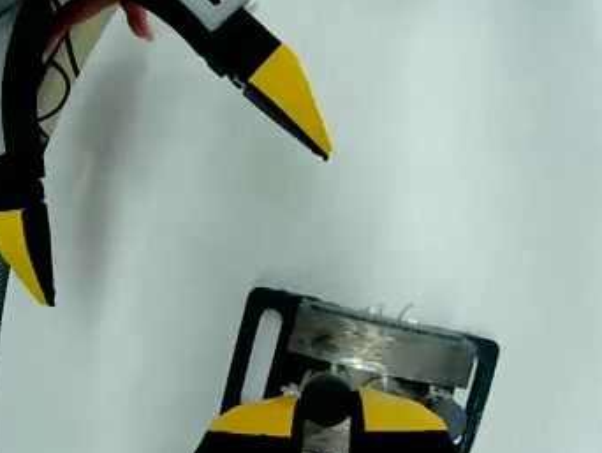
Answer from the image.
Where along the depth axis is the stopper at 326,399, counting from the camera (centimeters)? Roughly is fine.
12
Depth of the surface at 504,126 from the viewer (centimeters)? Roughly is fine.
20
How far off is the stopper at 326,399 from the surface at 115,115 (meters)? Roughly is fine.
0.22
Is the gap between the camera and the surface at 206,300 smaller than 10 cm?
No.
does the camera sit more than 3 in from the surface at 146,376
Yes.
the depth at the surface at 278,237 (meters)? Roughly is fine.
0.20
